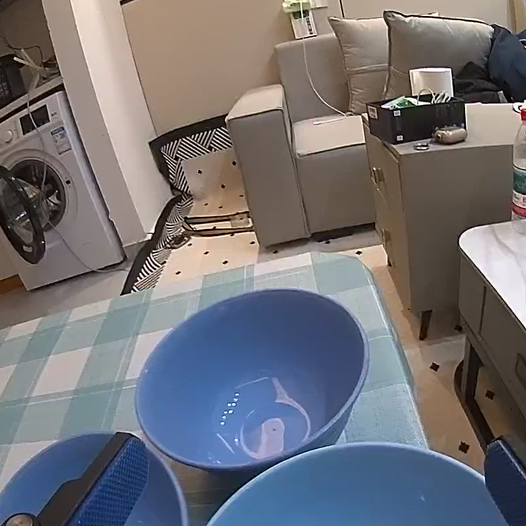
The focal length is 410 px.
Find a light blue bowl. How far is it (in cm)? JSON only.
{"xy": [261, 375], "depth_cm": 34.7}
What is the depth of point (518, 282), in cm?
56.4
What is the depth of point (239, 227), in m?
1.725
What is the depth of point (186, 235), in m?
1.768
